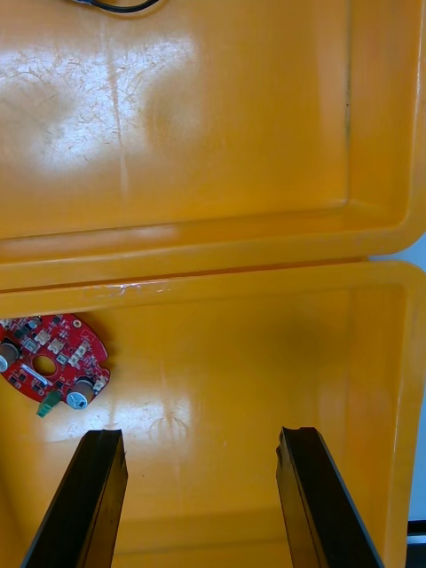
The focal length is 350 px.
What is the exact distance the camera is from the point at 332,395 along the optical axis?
0.286 m

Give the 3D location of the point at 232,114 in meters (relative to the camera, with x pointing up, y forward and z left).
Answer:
(0.105, 0.227, -0.018)

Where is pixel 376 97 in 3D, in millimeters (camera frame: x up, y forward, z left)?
(103, 199, -99)

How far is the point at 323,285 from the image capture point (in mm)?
192

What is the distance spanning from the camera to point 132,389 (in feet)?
0.917

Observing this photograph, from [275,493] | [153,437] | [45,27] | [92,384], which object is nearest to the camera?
[45,27]

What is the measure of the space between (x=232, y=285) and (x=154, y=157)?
106mm

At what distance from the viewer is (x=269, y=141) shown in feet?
0.761

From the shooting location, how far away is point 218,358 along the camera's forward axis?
0.899 ft

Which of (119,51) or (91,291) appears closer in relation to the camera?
(91,291)

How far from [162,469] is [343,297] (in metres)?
0.212

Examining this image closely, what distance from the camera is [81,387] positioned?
0.257 m

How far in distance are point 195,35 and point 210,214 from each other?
111mm

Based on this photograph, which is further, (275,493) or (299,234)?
(275,493)

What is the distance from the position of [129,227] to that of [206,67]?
115 millimetres

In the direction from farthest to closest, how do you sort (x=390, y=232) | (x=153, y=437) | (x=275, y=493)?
(x=275, y=493) → (x=153, y=437) → (x=390, y=232)

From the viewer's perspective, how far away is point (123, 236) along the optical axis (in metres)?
0.225

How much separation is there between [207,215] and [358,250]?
103mm

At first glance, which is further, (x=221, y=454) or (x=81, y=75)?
(x=221, y=454)

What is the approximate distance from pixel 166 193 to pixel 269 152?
0.245 feet

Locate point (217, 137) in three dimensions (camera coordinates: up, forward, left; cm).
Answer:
(9.2, 23.1, -0.9)

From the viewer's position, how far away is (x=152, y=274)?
0.619ft

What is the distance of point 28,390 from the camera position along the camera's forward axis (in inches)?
10.79
